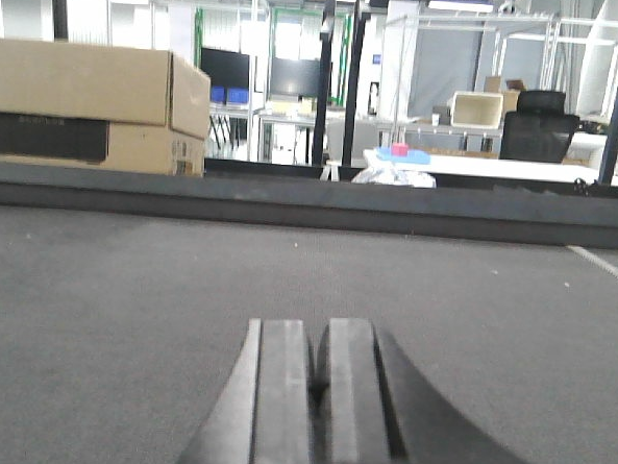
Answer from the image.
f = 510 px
**Question:** checking depth order, the spot at (22,430) or the spot at (361,190) nearer the camera? Return JSON.
**Answer:** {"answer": "spot at (22,430)"}

**Question:** Of the spot at (184,375) and the spot at (125,108), which has the smaller depth? Return JSON.
**Answer:** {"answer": "spot at (184,375)"}

**Question:** Which sits closer to the camera, the spot at (416,245) or the spot at (342,350), in this frame? Return JSON.
**Answer:** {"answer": "spot at (342,350)"}

**Question:** Guess how far the spot at (289,250) is from the lens. Use inches. Return JSON.
**Answer:** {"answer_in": 31.8}

**Question:** Can you estimate how far the spot at (416,245) is from the spot at (289,250)? Use inches. Return JSON.
**Answer:** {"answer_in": 8.5}

